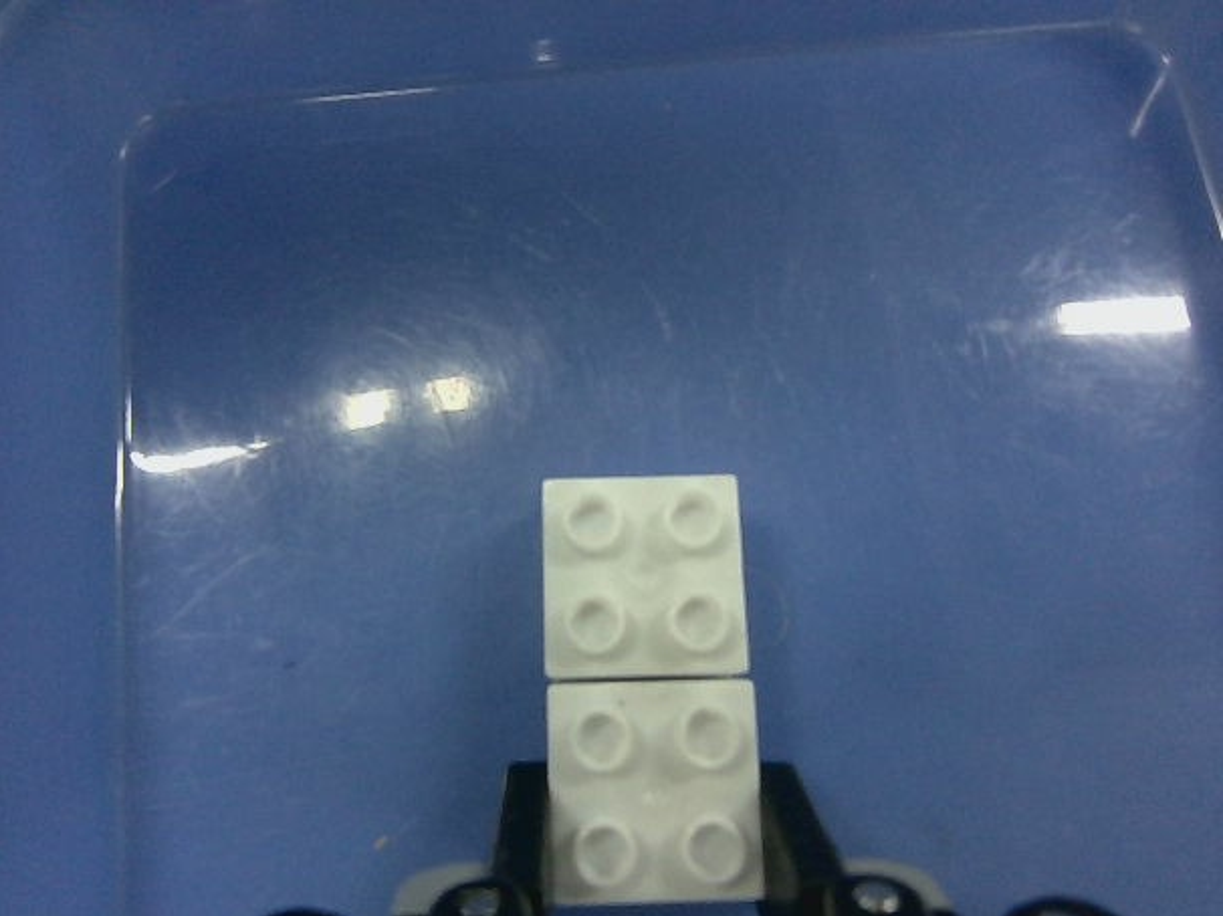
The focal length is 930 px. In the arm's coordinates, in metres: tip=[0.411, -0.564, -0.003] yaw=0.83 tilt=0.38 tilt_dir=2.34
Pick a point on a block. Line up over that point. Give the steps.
Block: at (642, 553)
Where the gripper would land: (652, 828)
Gap right in the picture ≈ -0.003 m
Gap up in the picture ≈ 0.042 m
Picture right, in the arm's axes = (cos(yaw), sin(yaw)) = (cos(0.83), sin(0.83)) = (0.675, 0.738)
Picture up, in the arm's axes = (-sin(yaw), cos(yaw)) = (-0.738, 0.675)
Move = gap right × picture right + gap up × picture up = -0.003 × (0.675, 0.738) + 0.042 × (-0.738, 0.675) = (-0.033, 0.026) m
Target = tip + move = (0.411, -0.564) + (-0.033, 0.026) = (0.378, -0.538) m
Length of the move = √((-0.033)² + 0.026²) = 0.042 m
Already lined up (within 0.02 m)? 0.042 ≥ 0.02, so no
